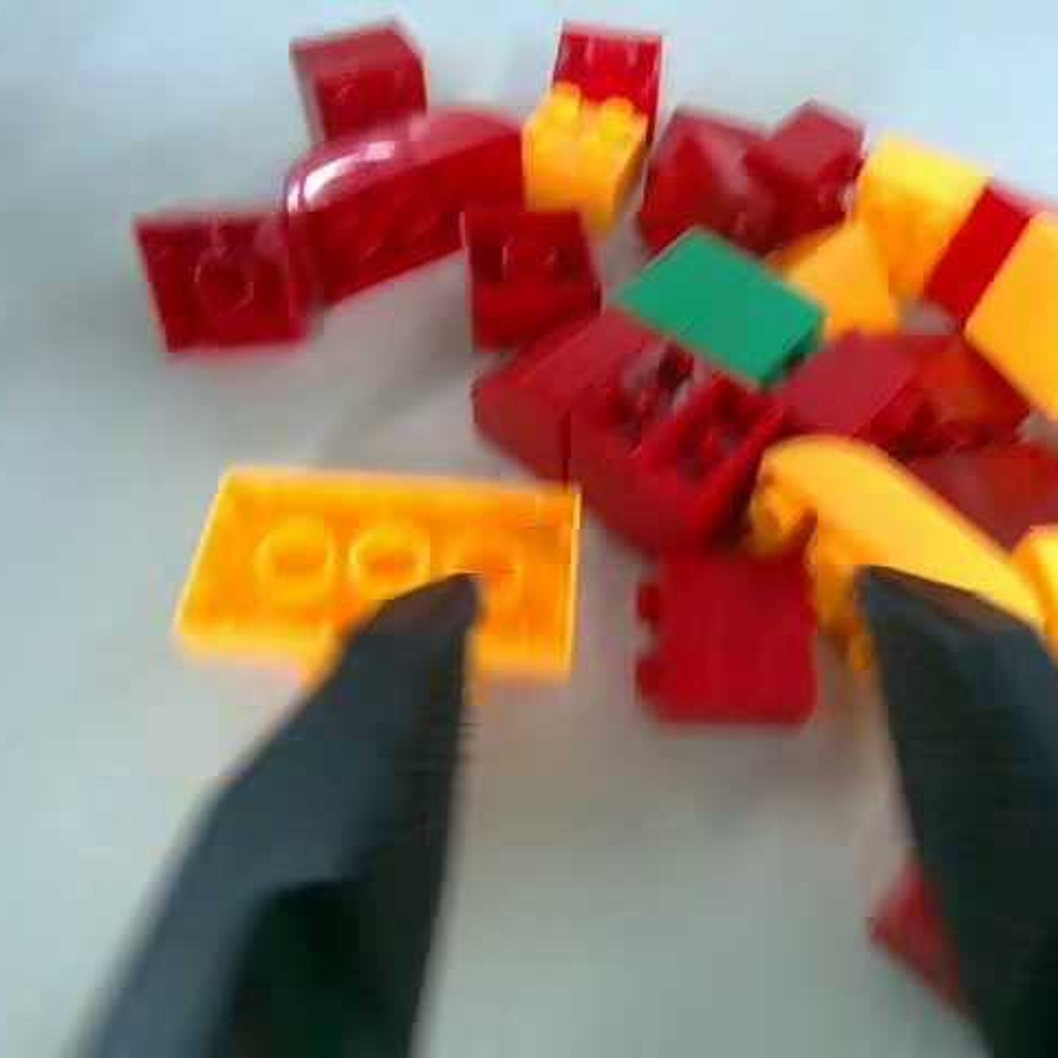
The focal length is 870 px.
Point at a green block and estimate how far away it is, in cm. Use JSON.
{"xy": [726, 305], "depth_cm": 17.3}
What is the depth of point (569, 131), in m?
0.22
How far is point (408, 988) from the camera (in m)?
0.07
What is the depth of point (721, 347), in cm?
16.6
